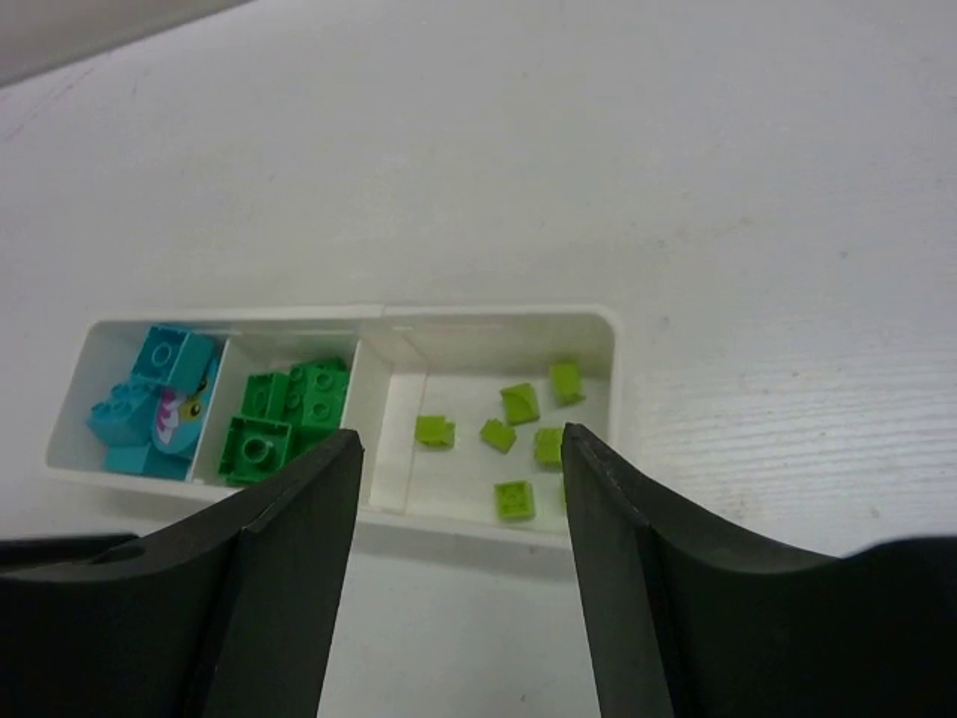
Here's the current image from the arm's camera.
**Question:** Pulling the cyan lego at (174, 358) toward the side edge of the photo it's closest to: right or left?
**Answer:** Left

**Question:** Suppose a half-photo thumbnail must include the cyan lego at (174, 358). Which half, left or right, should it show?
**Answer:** Left

